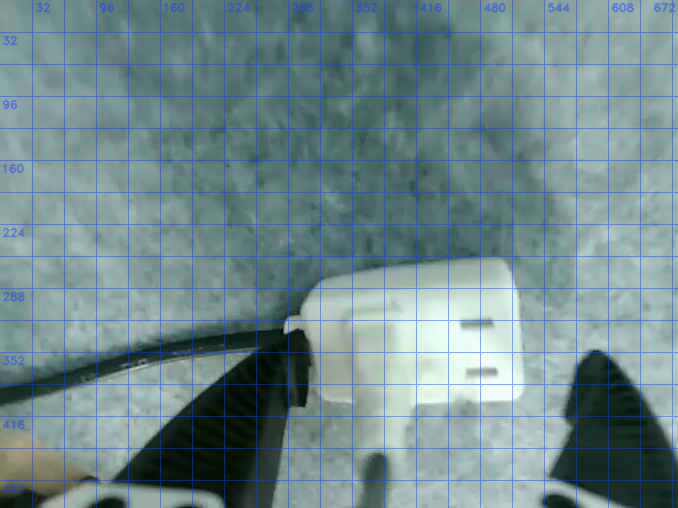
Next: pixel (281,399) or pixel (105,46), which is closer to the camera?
pixel (105,46)
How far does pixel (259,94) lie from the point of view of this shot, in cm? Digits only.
8.6
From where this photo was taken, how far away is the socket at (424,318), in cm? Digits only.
10.4
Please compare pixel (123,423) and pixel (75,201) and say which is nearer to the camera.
pixel (75,201)
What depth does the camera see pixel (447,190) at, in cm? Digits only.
9.7
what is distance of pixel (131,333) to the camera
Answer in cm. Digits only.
11.5
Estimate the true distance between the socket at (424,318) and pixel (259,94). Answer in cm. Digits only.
5.7
